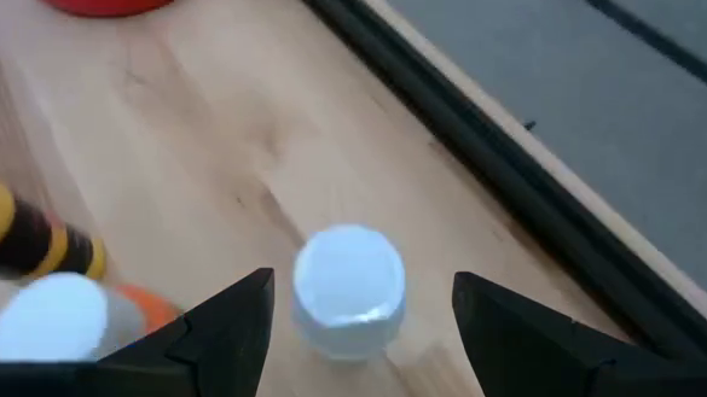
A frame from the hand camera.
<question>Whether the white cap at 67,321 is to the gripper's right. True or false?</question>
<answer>False.</answer>
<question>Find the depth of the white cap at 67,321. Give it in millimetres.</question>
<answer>91 mm.</answer>
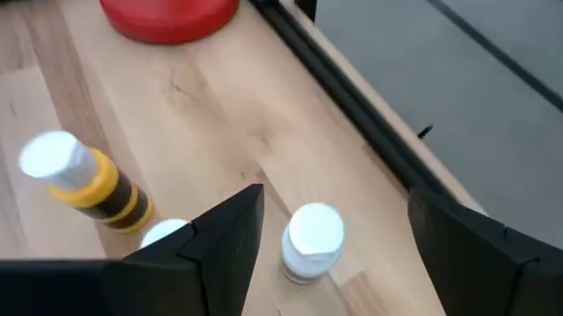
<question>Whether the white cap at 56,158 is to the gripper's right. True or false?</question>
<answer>False.</answer>
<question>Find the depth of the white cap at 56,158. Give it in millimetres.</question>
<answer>159 mm.</answer>
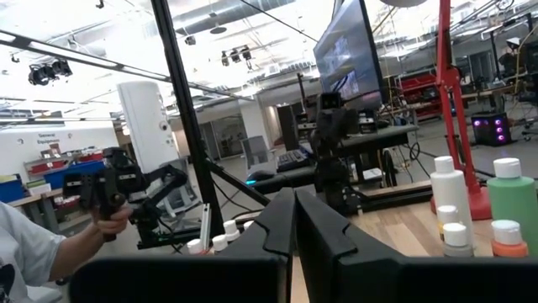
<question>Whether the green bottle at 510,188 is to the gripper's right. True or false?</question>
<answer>True.</answer>
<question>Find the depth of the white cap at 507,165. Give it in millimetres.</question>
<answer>368 mm.</answer>
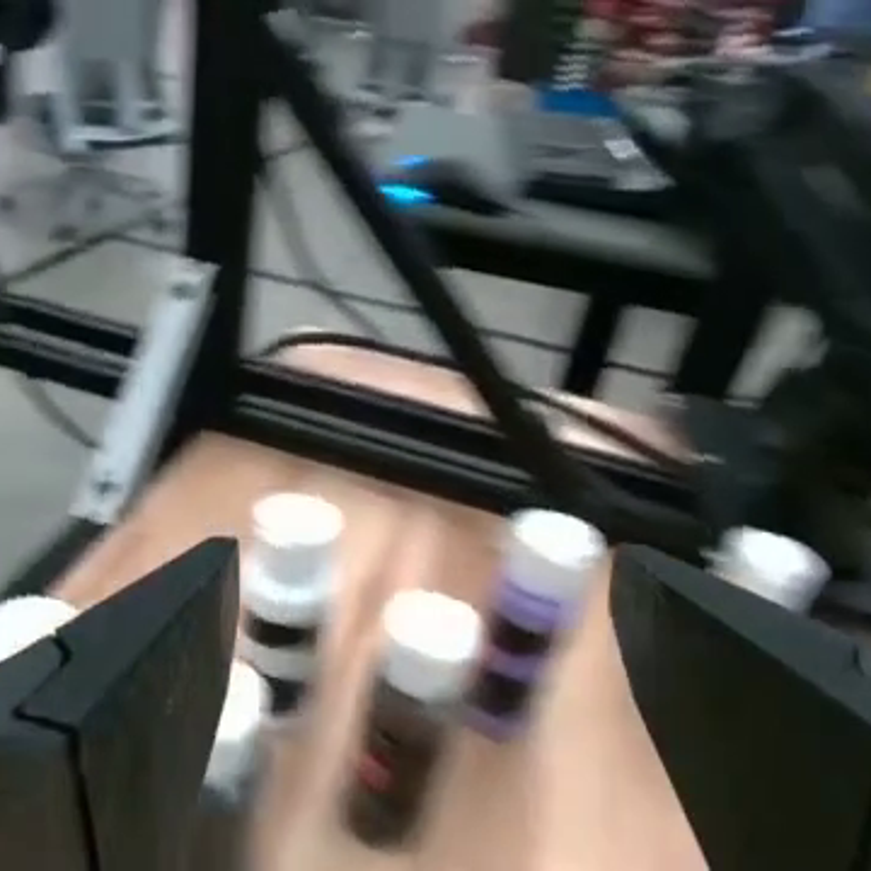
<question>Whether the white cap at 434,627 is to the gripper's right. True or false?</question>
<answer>True.</answer>
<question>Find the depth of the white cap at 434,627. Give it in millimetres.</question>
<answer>241 mm.</answer>
